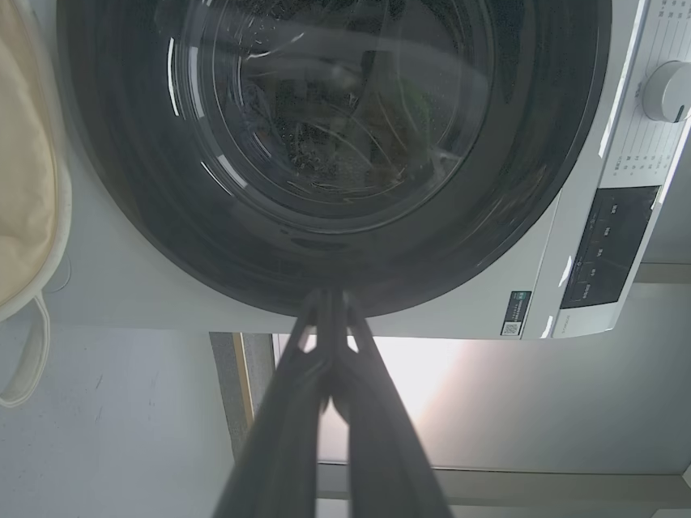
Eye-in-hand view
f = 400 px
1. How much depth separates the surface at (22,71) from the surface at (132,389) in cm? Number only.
57.2
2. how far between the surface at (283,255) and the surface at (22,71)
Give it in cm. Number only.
31.5
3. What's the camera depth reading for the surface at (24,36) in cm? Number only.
36.3
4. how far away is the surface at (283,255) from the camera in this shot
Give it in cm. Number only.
45.5
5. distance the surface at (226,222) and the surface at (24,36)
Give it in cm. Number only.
25.9
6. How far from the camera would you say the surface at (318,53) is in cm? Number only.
40.4
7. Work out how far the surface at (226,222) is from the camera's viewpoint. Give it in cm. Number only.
44.8
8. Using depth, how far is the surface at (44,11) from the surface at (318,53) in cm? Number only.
26.9
